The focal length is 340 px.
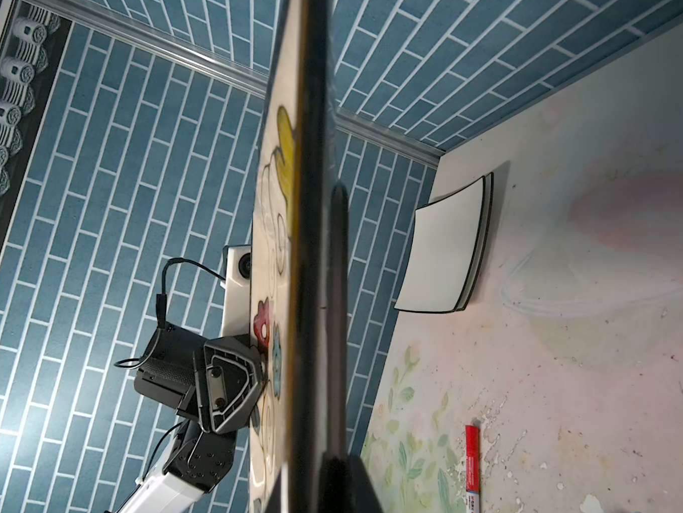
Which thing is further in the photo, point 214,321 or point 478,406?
point 214,321

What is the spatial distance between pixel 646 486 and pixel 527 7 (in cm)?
48.7

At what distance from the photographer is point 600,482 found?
1.035 ft

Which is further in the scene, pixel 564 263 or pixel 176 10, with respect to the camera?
pixel 176 10

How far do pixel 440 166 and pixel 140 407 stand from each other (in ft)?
2.720

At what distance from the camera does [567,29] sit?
1.523 feet

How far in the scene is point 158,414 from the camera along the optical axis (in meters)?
0.693

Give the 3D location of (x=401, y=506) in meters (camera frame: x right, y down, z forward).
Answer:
(0.101, 0.405, 0.571)

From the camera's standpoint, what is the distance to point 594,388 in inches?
13.70

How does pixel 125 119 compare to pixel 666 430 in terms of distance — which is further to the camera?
pixel 125 119

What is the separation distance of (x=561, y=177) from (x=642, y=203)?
0.117m

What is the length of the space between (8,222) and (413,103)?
83.6 centimetres

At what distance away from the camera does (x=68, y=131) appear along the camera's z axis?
2.190ft

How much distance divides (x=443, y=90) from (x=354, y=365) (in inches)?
22.42

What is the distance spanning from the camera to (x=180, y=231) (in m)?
0.716

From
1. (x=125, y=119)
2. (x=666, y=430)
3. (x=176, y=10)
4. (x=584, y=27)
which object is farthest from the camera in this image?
(x=125, y=119)

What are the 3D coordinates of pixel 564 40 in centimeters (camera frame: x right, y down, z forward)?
(28.5, -26.0, 48.0)

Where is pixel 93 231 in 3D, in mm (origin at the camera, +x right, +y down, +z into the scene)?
(-516, -48, 672)

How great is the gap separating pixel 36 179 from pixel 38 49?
24.2cm

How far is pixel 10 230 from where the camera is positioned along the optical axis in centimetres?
63.3

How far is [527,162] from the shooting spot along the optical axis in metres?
0.540

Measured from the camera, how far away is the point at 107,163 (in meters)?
0.684

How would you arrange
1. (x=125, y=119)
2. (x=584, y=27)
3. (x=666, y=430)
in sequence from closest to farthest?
(x=666, y=430) → (x=584, y=27) → (x=125, y=119)
